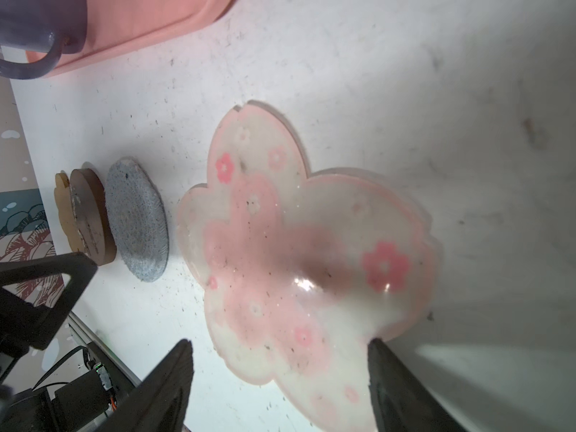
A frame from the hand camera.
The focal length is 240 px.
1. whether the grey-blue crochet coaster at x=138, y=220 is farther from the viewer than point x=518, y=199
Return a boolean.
true
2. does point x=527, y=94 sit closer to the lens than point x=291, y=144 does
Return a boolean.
true
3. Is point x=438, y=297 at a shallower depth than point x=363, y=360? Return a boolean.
true
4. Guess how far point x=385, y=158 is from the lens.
about 0.084 metres
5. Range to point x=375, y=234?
about 0.092 metres
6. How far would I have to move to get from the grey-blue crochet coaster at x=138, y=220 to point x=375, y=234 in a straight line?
about 0.195 metres
